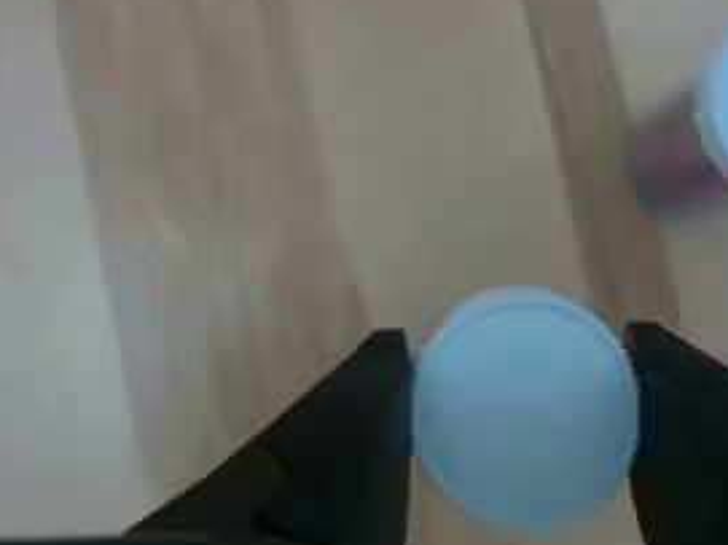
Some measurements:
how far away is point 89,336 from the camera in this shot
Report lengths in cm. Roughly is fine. 17 cm
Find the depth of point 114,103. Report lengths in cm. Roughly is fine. 17 cm
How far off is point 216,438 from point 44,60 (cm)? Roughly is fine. 8 cm
